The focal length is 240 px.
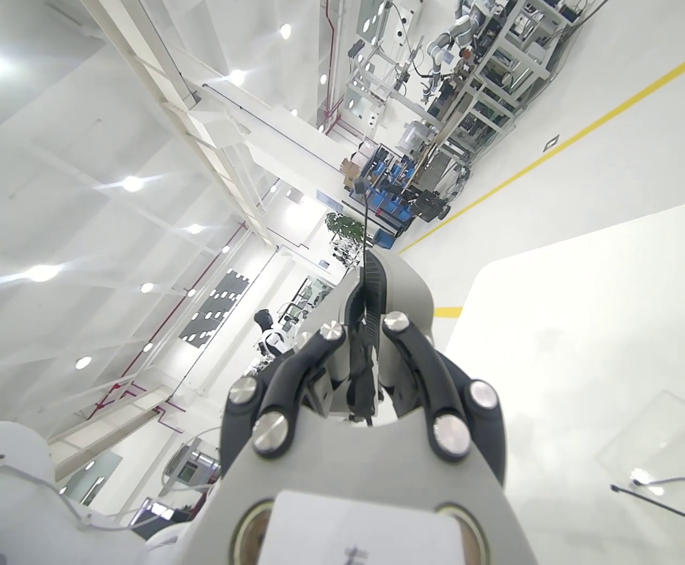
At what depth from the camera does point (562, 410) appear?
1.018 ft

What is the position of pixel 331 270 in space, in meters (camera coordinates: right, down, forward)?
(-0.922, 0.192, 7.039)

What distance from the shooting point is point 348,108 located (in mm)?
6411

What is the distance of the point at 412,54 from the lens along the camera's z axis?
3.624 metres

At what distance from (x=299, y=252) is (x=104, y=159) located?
4172 millimetres

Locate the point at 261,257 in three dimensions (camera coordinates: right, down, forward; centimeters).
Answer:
(-304.7, -20.5, 713.5)

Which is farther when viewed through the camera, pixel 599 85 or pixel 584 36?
pixel 584 36

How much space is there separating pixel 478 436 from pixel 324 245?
23.213 feet

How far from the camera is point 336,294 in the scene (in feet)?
0.356

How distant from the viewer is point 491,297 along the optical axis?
1.878 ft

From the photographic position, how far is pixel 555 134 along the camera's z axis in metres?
2.063

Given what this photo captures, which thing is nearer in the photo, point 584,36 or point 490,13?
point 584,36

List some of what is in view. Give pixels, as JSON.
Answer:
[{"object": "thin black zip tie", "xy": [365, 220]}, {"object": "clear tray", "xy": [655, 422]}]

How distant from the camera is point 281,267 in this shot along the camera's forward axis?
706.6 cm

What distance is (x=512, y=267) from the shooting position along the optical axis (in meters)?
0.576

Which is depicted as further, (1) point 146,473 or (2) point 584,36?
(1) point 146,473

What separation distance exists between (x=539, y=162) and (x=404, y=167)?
9.183 feet

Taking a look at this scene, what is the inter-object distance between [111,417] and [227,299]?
3.302 meters
